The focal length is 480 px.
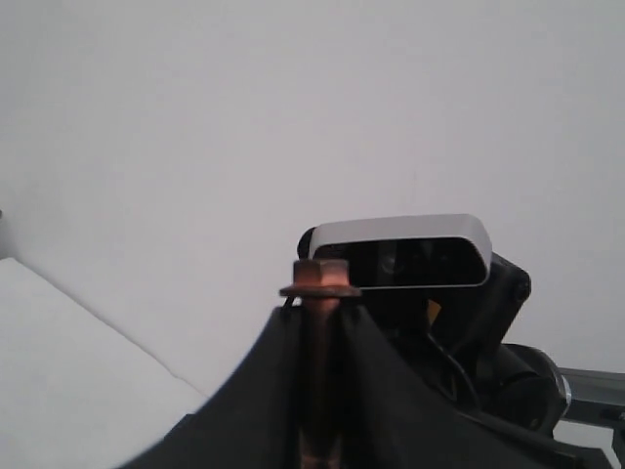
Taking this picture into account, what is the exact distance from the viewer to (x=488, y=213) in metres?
0.710

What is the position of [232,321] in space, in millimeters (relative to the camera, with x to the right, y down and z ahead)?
(-127, 171, 763)

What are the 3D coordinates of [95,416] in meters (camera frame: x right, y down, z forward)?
(-0.270, 0.252, 0.604)

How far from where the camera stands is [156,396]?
713mm

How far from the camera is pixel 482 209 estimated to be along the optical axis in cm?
71.0

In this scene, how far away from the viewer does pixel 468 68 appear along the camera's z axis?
69.1 centimetres

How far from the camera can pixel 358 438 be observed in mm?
81

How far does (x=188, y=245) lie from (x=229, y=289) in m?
0.093

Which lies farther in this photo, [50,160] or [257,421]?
[50,160]

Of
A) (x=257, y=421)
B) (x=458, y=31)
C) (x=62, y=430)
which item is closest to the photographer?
(x=257, y=421)

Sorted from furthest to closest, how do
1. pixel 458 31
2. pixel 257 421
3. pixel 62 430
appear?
pixel 458 31
pixel 62 430
pixel 257 421

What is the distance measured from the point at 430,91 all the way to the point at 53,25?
0.570 meters

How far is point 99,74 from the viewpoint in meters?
0.734

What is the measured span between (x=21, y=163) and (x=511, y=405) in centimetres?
78.0

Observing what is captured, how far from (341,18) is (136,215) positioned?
42.9 centimetres

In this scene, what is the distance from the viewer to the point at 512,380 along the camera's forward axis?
0.234m

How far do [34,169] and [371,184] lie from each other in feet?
1.718

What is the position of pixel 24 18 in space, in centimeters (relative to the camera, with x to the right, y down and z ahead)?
(-43.4, -29.5, 73.3)

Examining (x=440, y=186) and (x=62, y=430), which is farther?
(x=440, y=186)

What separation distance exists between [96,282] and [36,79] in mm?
325

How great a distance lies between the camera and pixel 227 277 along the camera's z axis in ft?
2.476

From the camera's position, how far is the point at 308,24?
70.1cm

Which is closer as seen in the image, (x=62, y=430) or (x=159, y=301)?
(x=62, y=430)
